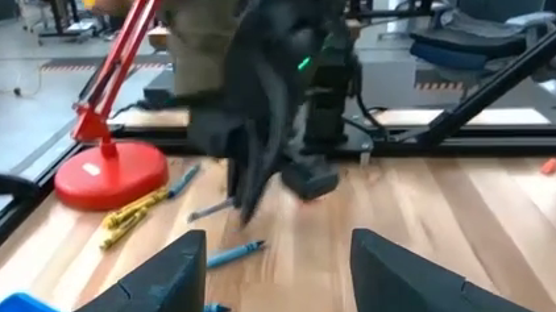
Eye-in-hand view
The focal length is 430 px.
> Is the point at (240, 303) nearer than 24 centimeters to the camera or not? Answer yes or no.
no
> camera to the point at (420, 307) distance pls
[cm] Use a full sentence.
Relative to the camera, the point at (420, 307) sits at a depth of 7.3 centimeters.
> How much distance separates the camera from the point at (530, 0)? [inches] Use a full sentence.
The z-distance from the camera to the point at (530, 0) is 91.9 inches.
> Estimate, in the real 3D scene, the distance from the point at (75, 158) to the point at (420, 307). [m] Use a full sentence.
A straight line from the point at (75, 158) to the point at (420, 307) would be 0.585 meters long.
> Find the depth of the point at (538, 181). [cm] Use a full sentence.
The distance from the camera to the point at (538, 181) is 55.1 centimeters.
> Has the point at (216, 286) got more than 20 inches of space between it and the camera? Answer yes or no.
no
